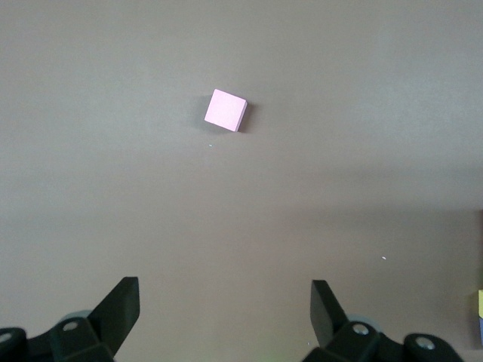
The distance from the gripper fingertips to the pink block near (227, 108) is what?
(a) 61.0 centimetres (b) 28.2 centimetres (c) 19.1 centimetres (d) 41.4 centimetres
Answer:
d
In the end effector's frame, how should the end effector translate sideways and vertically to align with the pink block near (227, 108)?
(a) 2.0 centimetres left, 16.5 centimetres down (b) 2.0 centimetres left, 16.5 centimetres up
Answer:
b
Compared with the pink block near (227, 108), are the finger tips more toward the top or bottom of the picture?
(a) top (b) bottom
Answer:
b
